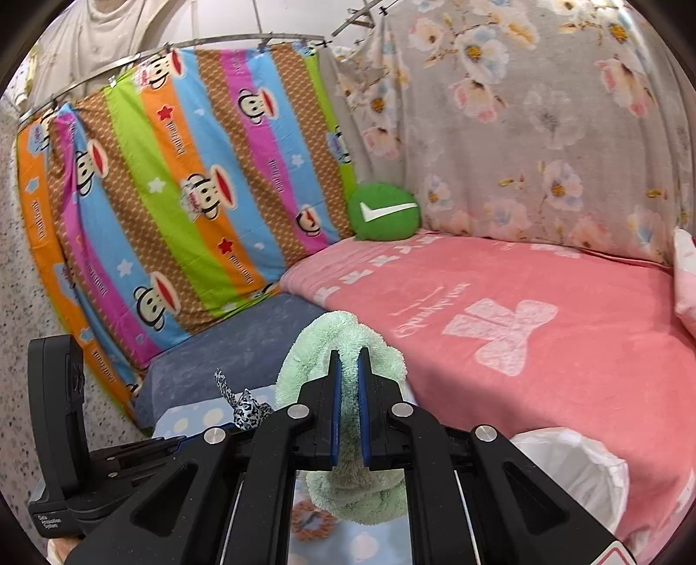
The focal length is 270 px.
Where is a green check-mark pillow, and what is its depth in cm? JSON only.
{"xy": [383, 212], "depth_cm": 126.1}
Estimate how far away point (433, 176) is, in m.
1.06
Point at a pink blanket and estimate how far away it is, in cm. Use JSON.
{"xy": [518, 338], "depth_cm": 49.4}
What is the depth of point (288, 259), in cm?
118.1
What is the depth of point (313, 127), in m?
1.08
